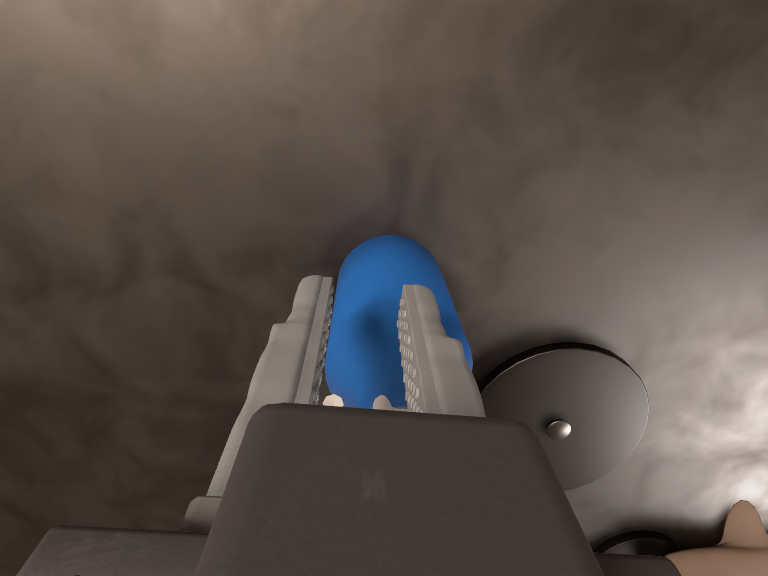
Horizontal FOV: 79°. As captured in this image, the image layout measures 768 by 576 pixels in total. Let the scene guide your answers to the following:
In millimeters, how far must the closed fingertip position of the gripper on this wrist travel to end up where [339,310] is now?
65

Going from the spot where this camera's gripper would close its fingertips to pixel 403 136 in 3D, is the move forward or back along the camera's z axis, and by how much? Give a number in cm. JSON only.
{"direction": "forward", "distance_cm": 10.2}

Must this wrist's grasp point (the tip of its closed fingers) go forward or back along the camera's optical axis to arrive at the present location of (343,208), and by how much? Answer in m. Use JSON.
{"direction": "forward", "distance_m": 0.119}

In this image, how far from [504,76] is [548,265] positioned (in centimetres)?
12.2

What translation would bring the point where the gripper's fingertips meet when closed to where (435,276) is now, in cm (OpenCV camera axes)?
(3.5, -1.1, 8.7)

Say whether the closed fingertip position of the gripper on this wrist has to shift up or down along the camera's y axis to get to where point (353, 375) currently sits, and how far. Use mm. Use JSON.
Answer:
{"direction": "down", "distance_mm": 33}

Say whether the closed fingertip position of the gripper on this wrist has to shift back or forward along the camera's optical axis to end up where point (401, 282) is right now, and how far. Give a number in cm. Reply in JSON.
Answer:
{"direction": "forward", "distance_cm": 5.8}

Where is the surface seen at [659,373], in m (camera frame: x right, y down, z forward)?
(0.206, 0.064, 0.346)

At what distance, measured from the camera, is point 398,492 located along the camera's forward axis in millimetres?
40

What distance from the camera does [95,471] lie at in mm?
368

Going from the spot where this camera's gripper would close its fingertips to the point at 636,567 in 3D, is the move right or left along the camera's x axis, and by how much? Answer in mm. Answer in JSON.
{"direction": "right", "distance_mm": 40}

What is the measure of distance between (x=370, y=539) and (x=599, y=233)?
0.30 m

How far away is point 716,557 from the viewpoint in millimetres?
401

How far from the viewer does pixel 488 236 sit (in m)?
0.30

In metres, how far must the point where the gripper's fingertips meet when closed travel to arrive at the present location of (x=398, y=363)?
0.04

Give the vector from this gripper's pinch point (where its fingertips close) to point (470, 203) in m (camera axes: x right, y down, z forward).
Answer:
(0.061, -0.057, 0.120)

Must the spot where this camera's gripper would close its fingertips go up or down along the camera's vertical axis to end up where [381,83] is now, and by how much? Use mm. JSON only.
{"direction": "up", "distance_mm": 119}

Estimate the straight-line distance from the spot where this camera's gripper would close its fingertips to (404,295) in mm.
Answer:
17

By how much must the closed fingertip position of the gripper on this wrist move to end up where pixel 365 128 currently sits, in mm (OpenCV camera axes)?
(-4, -97, 100)
